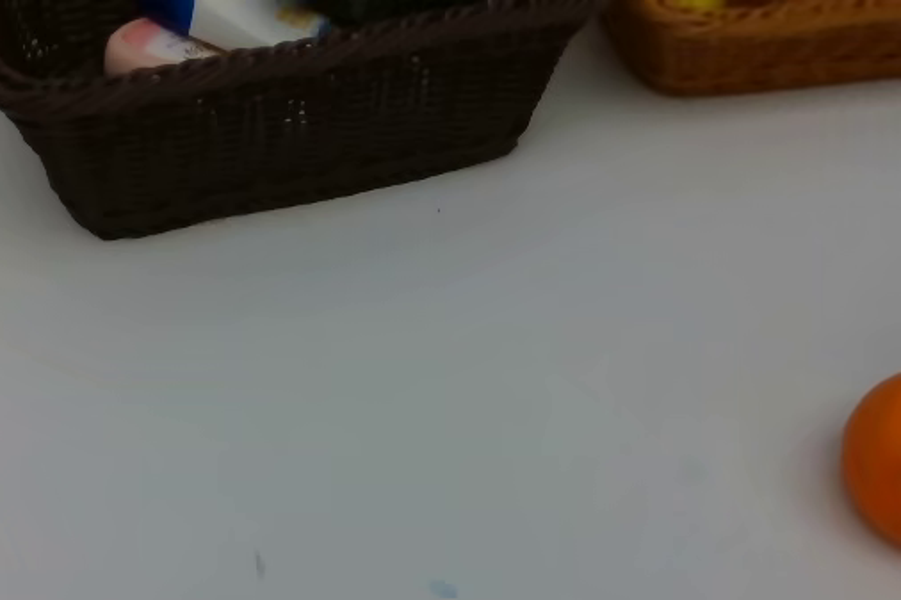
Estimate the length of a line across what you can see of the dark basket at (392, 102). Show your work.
Actual size ≈ 25.4 cm
Edges: (11, 119), (529, 119)
Apparent size = 529 − 11 = 518 px
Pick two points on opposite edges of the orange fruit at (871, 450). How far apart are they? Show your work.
Actual size ≈ 5.3 cm
Edges: (871, 390), (871, 526)
Apparent size = 526 − 390 = 136 px
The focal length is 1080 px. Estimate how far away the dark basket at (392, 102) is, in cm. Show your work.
Depth = focal length × actual size / apparent size = 1080 × 25.4 / 518 = 53.0 cm
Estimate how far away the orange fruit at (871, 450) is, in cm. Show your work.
Depth = focal length × actual size / apparent size = 1080 × 5.3 / 136 = 42.1 cm
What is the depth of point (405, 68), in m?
0.49
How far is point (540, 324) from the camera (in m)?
0.51
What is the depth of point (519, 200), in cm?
55.9
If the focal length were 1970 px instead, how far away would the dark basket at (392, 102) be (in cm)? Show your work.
Depth = focal length × actual size / apparent size = 1970 × 25.4 / 518 = 96.6 cm
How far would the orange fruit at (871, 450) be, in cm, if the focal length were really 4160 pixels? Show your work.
Depth = focal length × actual size / apparent size = 4160 × 5.3 / 136 = 162.1 cm
